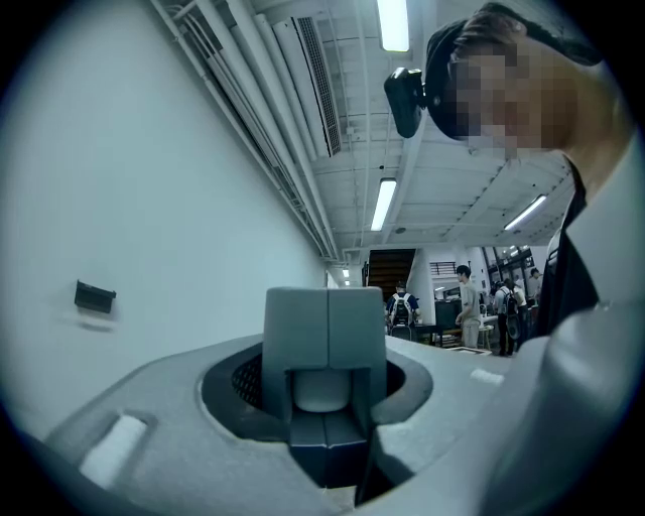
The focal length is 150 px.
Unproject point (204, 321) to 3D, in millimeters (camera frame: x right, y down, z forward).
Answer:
(-740, 445, 812)

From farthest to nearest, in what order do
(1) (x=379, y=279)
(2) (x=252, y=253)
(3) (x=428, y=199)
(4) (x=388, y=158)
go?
1. (1) (x=379, y=279)
2. (3) (x=428, y=199)
3. (4) (x=388, y=158)
4. (2) (x=252, y=253)

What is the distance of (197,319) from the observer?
76.5 centimetres

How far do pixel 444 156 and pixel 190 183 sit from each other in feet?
8.672

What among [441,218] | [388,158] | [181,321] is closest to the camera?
[181,321]

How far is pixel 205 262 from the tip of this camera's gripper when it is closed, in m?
1.073

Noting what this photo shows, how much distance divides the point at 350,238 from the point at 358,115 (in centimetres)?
276.6

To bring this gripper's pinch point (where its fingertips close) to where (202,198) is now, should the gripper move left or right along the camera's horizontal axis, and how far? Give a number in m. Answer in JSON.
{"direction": "left", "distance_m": 0.777}

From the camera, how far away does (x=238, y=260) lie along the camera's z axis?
1.200 m

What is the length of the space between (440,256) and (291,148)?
4.497 meters

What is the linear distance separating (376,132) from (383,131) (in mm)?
78

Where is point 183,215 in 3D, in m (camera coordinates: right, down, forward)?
(-0.794, -0.232, 0.720)

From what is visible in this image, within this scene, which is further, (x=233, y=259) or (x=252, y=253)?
(x=252, y=253)

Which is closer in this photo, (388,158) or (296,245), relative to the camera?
(388,158)

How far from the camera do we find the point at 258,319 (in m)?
1.400

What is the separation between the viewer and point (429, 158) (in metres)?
1.508

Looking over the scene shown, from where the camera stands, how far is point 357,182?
2.068 meters

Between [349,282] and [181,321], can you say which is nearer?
[181,321]

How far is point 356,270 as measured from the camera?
429.1 centimetres

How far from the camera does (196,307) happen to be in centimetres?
77.3

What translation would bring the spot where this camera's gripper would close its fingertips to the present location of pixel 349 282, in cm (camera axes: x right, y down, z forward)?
(94.5, 81.1, 438.7)

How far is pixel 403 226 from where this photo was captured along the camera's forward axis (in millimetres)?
2767

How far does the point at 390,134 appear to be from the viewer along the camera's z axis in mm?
1328

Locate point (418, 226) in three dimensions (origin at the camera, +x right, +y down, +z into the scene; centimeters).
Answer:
(216.1, -59.7, 288.3)

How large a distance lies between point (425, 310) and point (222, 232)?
410.8 cm

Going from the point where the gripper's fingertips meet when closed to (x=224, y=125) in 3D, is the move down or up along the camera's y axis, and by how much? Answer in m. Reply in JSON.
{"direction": "up", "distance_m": 1.127}

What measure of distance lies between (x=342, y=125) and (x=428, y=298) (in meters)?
3.718
